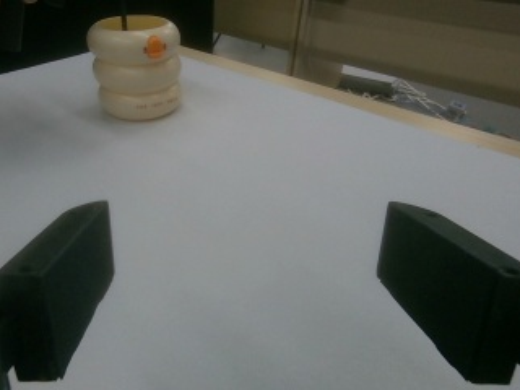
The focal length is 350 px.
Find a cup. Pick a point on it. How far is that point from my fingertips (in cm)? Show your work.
Where the fingertips would meet: pixel (240, 215), depth: about 11.2 cm
Cup: pixel (137, 65), depth: about 37.9 cm
Ahead = object depth - fingertip depth = 37.9 - 11.2 = 26.7 cm
Right of the fingertips: about -8.9 cm
Down from the fingertips: about -14.5 cm
Distance = sqrt(ahead^2 + right^2 + down^2) = sqrt(26.7^2 + (-8.9)^2 + (-14.5)^2) = 31.7 cm
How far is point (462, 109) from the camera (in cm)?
199.4
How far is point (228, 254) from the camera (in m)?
0.255
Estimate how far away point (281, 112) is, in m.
0.444
